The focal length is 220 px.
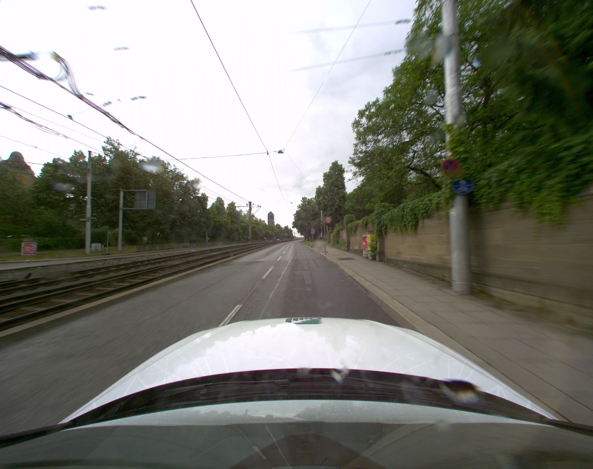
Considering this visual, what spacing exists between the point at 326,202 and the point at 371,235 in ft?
98.6

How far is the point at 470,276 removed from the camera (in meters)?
5.32

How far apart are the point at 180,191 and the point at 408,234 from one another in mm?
39706

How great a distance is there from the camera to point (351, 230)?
19005 mm

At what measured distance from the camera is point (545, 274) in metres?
3.69

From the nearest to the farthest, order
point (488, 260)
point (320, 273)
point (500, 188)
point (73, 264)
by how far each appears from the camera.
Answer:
1. point (500, 188)
2. point (488, 260)
3. point (320, 273)
4. point (73, 264)

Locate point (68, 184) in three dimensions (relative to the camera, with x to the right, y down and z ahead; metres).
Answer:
(-24.69, -5.16, 23.61)

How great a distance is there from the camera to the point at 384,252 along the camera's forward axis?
11.1 m

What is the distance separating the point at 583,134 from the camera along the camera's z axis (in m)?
2.92

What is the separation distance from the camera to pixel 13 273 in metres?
9.38

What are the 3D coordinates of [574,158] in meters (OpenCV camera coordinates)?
(3.79, -1.02, 3.07)

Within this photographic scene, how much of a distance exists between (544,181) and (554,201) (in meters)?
0.35

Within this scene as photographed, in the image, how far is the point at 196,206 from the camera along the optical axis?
42644 mm

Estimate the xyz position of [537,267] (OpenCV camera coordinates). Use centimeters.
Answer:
(407, 57, 380)

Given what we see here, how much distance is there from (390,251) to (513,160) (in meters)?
6.89

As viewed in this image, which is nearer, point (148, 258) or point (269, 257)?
point (269, 257)

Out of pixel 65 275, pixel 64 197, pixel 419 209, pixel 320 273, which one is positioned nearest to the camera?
pixel 419 209

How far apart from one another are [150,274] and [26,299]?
4.39 m

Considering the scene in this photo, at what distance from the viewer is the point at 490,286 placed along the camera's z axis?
474 centimetres

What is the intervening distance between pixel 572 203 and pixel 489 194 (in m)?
1.41

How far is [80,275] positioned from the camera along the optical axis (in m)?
10.1

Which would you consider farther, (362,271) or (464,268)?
(362,271)

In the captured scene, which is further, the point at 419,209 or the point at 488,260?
the point at 419,209
